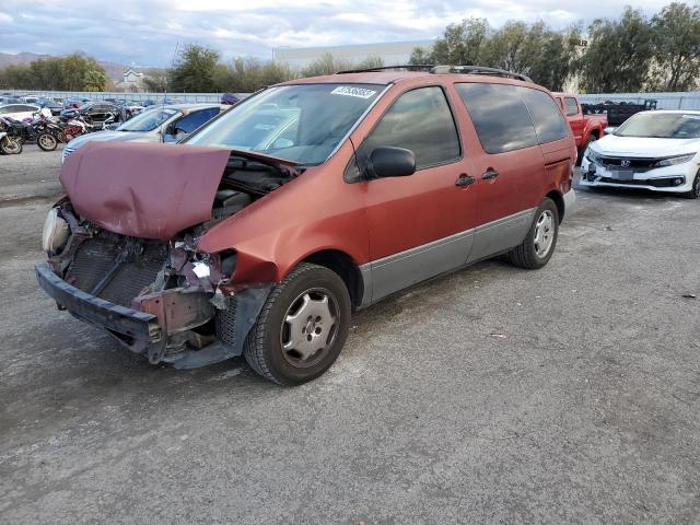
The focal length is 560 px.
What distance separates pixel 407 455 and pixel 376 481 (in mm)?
258

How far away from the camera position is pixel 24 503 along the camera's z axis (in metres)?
2.50

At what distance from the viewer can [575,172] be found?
556 inches

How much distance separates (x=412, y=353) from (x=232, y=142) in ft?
6.75

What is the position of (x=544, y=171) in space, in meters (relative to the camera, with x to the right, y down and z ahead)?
(1.87, -0.88, 5.40)

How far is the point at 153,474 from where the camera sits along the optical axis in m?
2.71

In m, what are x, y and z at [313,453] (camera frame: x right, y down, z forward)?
(-0.19, 0.98, 2.87)

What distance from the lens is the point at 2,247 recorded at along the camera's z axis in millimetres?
6914

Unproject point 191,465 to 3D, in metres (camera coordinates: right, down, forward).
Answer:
(-0.78, 1.00, 2.77)

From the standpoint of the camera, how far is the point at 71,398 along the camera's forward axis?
337cm

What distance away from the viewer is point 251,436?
300cm

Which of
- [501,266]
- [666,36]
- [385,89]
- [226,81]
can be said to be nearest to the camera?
[385,89]

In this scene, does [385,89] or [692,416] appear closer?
[692,416]

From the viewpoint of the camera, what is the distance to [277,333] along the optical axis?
127 inches

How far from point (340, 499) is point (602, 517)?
1.15m

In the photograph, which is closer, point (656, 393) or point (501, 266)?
point (656, 393)

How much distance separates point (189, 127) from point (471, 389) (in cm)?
939

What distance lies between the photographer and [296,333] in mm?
3373

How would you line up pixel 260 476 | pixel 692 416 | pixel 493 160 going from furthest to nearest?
1. pixel 493 160
2. pixel 692 416
3. pixel 260 476

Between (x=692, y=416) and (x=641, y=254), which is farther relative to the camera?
(x=641, y=254)

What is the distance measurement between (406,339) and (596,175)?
8.06 meters

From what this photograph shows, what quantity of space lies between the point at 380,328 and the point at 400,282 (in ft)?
1.64

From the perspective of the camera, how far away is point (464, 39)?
50.4 meters
